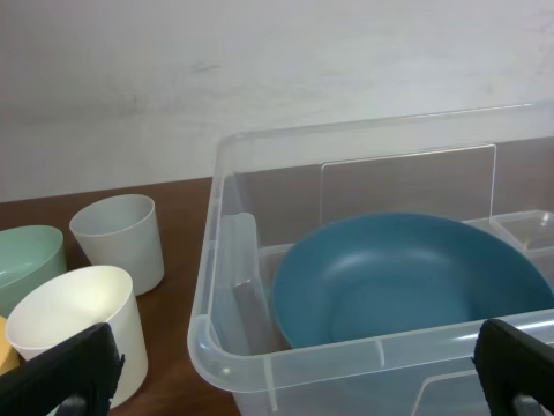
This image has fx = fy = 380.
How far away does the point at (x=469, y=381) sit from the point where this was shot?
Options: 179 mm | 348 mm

179 mm

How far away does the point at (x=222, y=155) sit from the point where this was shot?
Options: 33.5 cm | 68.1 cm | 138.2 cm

33.5 cm

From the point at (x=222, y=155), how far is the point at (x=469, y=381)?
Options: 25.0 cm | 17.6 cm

25.0 cm

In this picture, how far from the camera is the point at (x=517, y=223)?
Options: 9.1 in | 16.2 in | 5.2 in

16.2 in

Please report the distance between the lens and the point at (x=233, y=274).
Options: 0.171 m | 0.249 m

0.249 m

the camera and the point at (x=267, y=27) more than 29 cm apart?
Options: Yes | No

Yes

